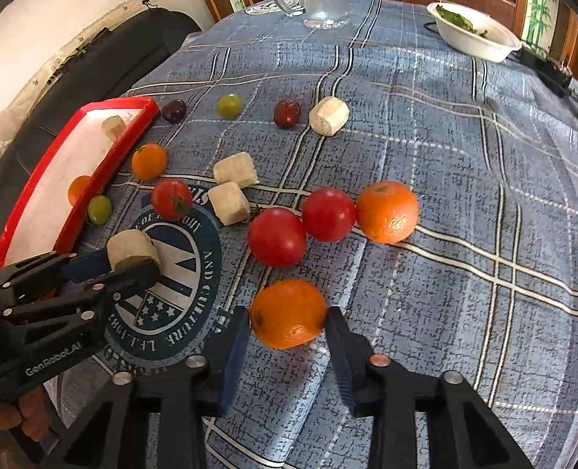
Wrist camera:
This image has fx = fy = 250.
<question>ok so the blue plaid tablecloth at 463,170 and pixel 421,301, which one is further away from the camera in this shot</question>
<answer>The blue plaid tablecloth at 463,170</answer>
<question>So how far away from us is pixel 256,344 in this picture? No need to be exact.</question>
<answer>13 cm</answer>
<question>Pixel 438,278 and pixel 240,107: which is further from the camera?</question>
<answer>Pixel 240,107</answer>
<question>Who's farther from the camera here, pixel 258,31 or pixel 337,101?</question>
<answer>Pixel 258,31</answer>
<question>Give the depth of pixel 328,203 relative to the camera. No need to be exact.</question>
<answer>13 cm</answer>
<question>Let me check the distance from pixel 258,31 to pixel 328,203. No need to be exact.</question>
<answer>41 cm</answer>
